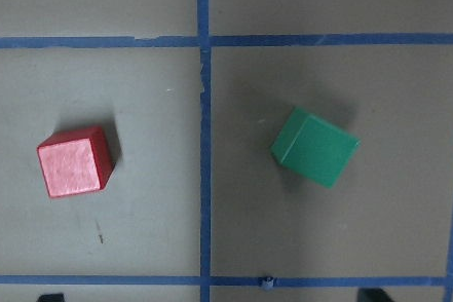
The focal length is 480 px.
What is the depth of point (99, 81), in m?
0.43
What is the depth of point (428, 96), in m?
0.43
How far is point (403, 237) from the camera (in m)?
0.46
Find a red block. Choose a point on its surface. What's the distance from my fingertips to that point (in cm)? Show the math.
Where the fingertips would meet: pixel (206, 301), depth: about 16.0 cm
Red block: pixel (75, 157), depth: about 39.9 cm
Forward = object depth - fingertip depth = 39.9 - 16.0 = 23.9 cm
Right of the fingertips: about -9.3 cm
Down from the fingertips: about -3.4 cm
Total distance = sqrt(forward^2 + right^2 + down^2) = sqrt(23.9^2 + (-9.3)^2 + (-3.4)^2) = 25.9 cm
